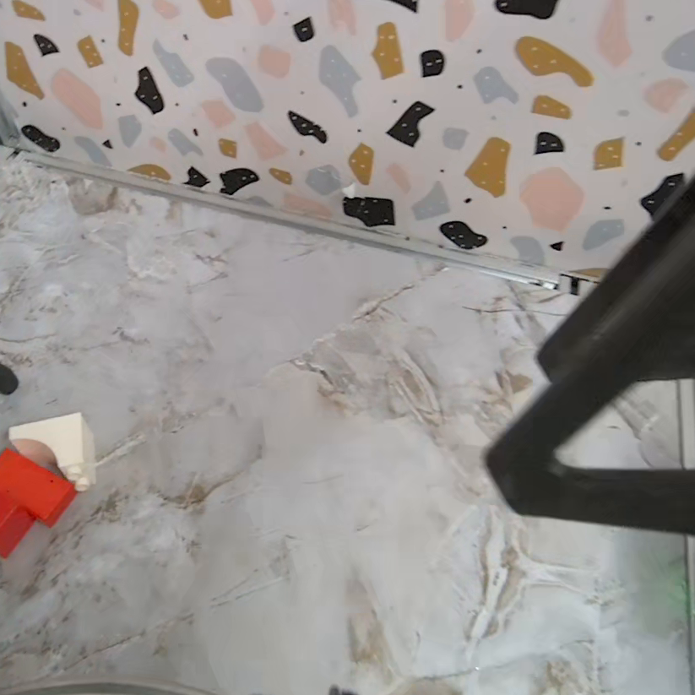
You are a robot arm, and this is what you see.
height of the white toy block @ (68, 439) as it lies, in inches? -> About 1.3 in
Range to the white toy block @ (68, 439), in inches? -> About 15.1 in
